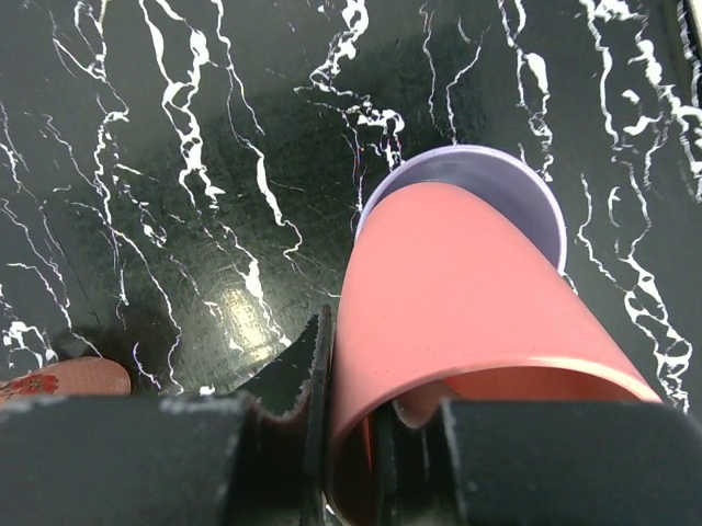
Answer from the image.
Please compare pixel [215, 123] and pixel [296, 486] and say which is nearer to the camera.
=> pixel [296, 486]
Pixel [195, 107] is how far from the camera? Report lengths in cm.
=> 29.1
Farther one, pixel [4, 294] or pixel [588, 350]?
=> pixel [4, 294]
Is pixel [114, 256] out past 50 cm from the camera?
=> No.
